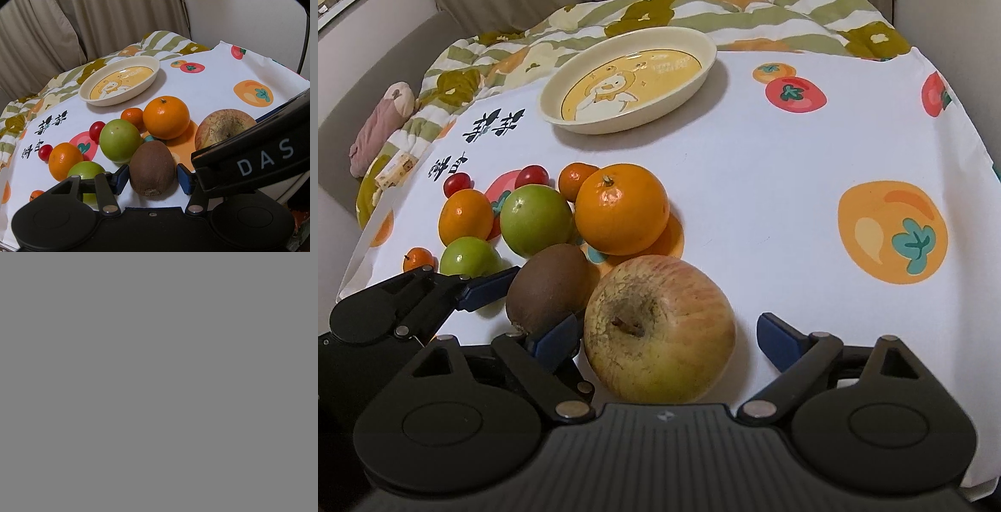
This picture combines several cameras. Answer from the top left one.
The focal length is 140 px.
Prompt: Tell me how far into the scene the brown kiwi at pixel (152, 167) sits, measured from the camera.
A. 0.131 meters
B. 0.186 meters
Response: A.

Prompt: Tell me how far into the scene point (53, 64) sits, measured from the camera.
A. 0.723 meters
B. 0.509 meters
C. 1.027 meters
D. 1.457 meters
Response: C.

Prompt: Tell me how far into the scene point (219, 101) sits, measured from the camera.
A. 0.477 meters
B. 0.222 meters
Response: B.

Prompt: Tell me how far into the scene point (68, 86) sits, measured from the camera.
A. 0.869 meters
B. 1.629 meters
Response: A.

